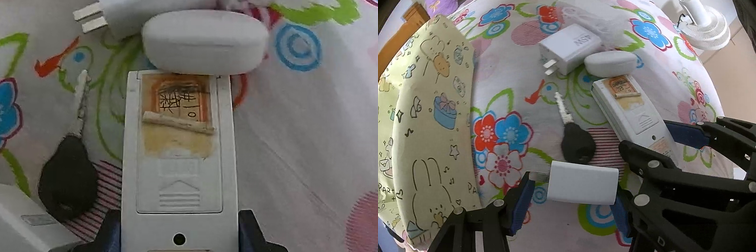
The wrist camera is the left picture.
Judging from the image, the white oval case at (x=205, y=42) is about 5.3 centimeters long.
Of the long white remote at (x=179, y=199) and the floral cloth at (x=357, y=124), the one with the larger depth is the floral cloth.
